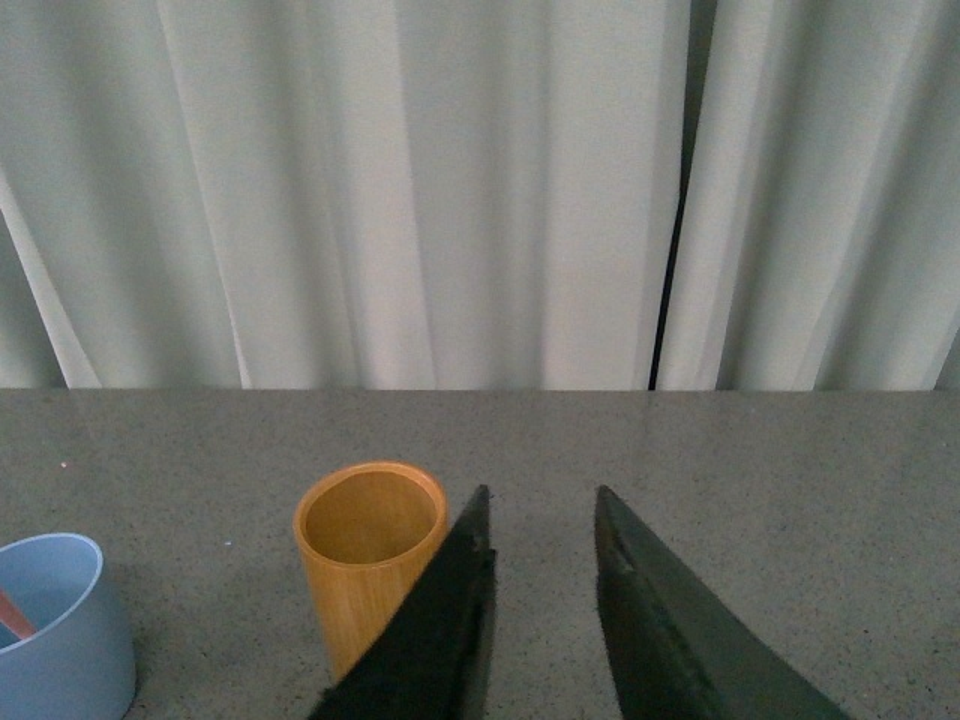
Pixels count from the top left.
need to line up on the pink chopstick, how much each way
23 cm left, then 17 cm down.
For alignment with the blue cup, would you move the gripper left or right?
Left.
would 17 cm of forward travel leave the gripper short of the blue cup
No.
